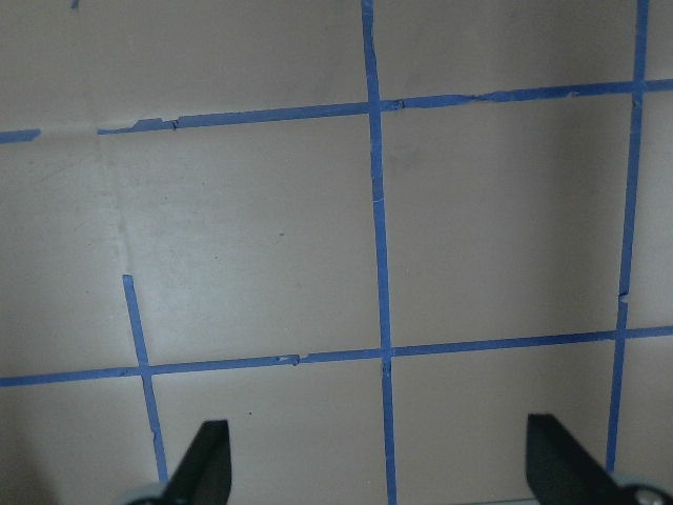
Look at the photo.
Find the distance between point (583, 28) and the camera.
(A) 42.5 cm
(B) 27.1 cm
A
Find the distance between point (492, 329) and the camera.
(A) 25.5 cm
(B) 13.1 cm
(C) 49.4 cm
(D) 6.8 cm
C
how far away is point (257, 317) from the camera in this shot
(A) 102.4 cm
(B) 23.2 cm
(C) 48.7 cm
C
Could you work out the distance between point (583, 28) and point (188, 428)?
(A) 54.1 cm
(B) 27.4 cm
A
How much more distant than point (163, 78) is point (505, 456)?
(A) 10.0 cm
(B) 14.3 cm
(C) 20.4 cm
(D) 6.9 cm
A
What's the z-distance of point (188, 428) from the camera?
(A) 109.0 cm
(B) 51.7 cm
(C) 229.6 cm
B
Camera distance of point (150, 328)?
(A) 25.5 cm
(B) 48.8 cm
B
